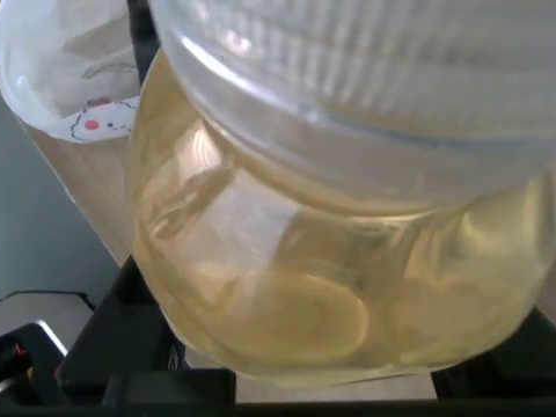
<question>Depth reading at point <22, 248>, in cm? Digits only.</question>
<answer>102.0</answer>
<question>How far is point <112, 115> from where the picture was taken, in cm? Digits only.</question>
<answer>39.2</answer>
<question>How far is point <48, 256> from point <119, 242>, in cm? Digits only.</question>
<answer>80.9</answer>
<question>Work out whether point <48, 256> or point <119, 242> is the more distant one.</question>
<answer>point <48, 256></answer>
